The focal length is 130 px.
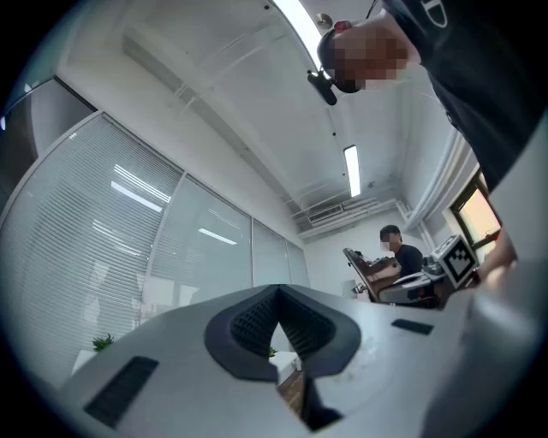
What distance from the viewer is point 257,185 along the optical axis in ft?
8.81

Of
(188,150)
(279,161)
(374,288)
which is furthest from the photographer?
(279,161)

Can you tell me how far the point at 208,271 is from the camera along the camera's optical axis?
1078 mm

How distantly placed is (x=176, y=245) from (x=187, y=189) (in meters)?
0.61

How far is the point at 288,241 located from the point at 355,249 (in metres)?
1.92

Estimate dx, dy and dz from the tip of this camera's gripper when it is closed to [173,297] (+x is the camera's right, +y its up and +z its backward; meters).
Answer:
(-0.747, -0.525, -0.601)

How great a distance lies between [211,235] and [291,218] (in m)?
2.77

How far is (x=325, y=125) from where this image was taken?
6.305ft

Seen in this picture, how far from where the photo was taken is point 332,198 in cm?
330.9

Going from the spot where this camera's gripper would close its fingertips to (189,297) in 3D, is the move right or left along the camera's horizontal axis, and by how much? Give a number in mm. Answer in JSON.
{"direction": "left", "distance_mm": 682}

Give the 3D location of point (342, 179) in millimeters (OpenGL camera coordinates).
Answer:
(1717, 987, -2966)

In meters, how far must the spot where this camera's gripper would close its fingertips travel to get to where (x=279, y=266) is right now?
2.26

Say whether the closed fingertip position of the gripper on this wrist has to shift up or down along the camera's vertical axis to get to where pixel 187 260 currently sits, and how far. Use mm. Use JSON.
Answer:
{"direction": "down", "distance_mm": 306}

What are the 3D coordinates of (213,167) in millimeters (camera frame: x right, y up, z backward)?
(-872, 730, -1674)

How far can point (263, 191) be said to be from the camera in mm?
2822

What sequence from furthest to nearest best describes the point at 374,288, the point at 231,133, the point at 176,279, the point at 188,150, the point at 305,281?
the point at 305,281, the point at 231,133, the point at 188,150, the point at 176,279, the point at 374,288

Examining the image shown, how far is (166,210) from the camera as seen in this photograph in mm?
921

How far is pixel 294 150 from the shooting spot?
2350 millimetres

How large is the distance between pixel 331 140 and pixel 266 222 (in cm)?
204.4

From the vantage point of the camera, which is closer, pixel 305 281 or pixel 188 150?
pixel 188 150

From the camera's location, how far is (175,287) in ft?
2.51

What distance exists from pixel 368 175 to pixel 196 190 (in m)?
3.73

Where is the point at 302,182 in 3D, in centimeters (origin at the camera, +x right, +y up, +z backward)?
(67.6, 86.6, -303.2)

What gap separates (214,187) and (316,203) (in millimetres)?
2925

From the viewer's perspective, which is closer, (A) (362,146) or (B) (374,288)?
(B) (374,288)

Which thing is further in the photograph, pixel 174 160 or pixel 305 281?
pixel 305 281

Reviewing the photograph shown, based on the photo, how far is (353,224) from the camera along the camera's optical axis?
11.443ft
